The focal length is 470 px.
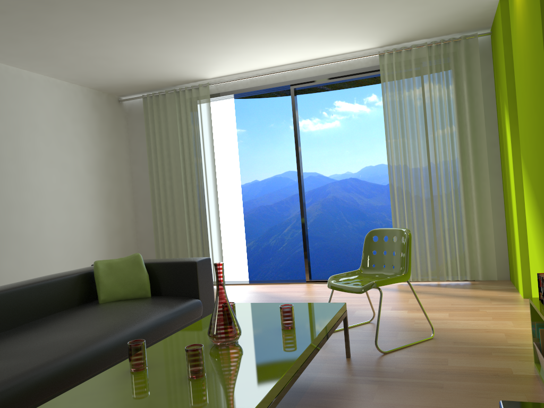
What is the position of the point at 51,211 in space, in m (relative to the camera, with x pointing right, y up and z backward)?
(-2.43, -0.08, -5.20)

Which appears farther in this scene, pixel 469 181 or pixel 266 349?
pixel 469 181

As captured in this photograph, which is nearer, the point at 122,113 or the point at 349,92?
the point at 122,113

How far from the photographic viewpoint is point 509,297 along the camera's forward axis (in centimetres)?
423

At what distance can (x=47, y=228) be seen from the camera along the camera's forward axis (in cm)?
512

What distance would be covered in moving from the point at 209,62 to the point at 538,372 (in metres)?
4.28

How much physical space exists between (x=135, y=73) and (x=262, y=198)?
675cm

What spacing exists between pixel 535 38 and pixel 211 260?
4.37 m

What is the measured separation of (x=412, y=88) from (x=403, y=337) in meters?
2.93

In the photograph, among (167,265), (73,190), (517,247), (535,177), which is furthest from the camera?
(73,190)

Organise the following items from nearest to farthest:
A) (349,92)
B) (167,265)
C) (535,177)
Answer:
(535,177) → (167,265) → (349,92)

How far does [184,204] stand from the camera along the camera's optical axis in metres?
6.15

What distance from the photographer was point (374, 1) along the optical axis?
156 inches

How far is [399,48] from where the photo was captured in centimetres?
529

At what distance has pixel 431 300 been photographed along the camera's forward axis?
4.35m

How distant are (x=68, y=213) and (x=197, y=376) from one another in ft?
13.6

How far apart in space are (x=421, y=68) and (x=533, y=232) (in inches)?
94.0

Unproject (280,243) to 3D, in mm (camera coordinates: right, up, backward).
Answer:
(223, -1006, -11972)

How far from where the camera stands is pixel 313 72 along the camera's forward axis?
18.5ft

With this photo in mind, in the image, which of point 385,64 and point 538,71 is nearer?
point 538,71

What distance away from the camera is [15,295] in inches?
117

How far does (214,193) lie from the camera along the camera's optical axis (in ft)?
19.7

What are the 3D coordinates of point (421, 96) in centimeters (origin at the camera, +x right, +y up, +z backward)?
(161, 116, -510)
